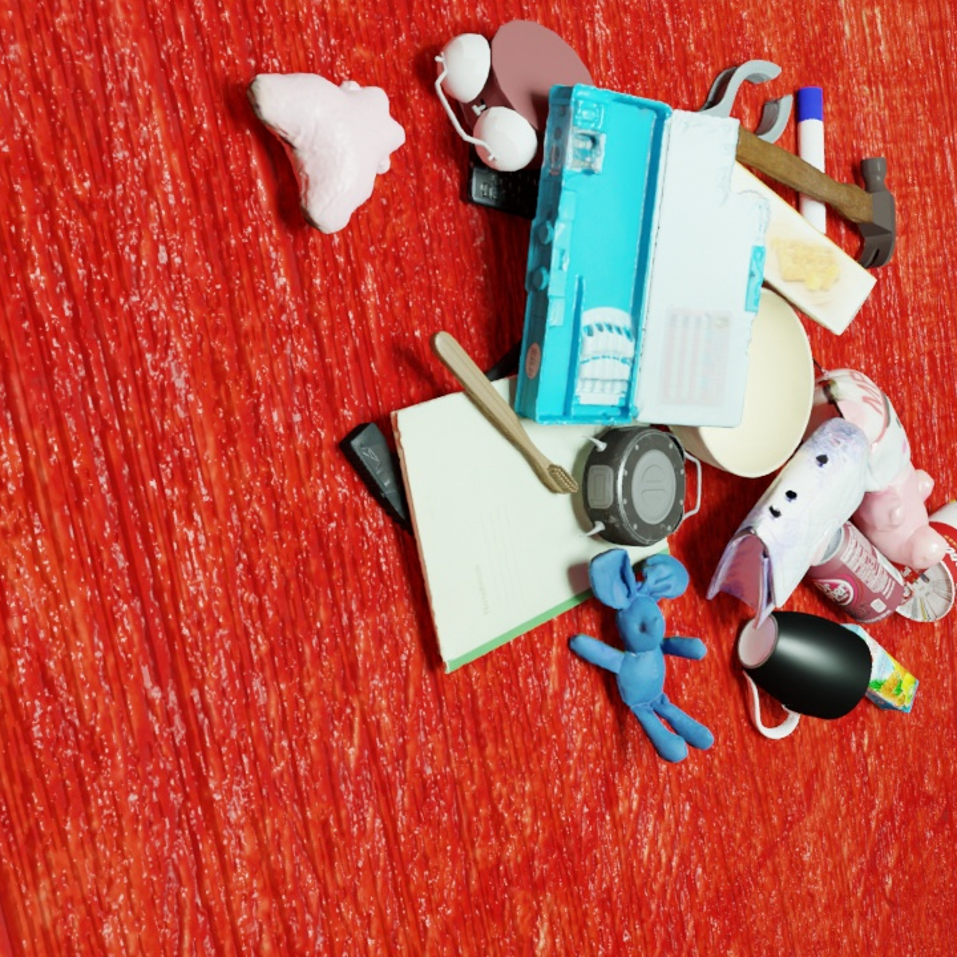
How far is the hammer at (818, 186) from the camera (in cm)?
107.7
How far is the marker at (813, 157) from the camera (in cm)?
113.8
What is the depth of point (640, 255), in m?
0.842
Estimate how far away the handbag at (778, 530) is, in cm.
101.9
